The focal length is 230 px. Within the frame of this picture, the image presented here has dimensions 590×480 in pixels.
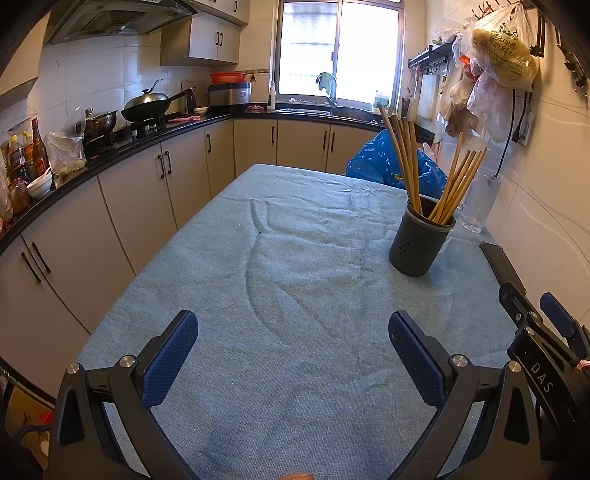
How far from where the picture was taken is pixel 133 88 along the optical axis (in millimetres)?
954

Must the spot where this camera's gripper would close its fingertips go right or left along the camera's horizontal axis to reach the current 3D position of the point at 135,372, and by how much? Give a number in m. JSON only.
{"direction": "left", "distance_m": 0.054}

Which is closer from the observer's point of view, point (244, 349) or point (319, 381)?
point (319, 381)

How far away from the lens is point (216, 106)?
4.564 feet

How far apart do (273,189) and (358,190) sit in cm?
21.2

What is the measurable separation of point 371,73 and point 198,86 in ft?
5.114

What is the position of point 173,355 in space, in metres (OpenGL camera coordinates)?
(-0.049, -0.045, -0.075)

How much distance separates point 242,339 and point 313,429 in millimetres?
119

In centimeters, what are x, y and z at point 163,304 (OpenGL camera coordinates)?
(-16.1, -7.3, -24.1)

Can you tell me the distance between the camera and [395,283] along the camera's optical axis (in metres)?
0.303

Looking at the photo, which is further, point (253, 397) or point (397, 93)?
point (397, 93)

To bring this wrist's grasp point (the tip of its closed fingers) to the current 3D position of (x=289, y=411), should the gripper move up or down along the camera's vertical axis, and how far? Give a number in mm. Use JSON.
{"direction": "down", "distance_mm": 114}

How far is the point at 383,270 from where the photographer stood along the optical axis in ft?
1.057

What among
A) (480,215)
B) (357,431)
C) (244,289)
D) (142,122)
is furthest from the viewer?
(142,122)

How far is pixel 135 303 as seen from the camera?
0.767 feet

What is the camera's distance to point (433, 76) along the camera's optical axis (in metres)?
1.006

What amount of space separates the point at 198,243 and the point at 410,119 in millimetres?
1939

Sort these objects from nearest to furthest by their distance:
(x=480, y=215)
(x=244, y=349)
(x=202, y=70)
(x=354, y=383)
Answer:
(x=354, y=383), (x=244, y=349), (x=480, y=215), (x=202, y=70)

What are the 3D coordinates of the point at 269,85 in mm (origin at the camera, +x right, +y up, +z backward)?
(-215, 1437, -1650)

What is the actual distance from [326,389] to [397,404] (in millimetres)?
77

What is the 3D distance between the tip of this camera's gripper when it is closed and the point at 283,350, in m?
0.113

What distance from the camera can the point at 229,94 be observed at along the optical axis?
130.4 cm

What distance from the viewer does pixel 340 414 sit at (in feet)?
0.537

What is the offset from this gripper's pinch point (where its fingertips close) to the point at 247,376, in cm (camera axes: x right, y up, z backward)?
(-4.4, -9.1, -5.9)

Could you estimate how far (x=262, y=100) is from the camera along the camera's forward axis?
1779 millimetres

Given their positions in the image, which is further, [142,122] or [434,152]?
[434,152]

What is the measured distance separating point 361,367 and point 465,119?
1118mm
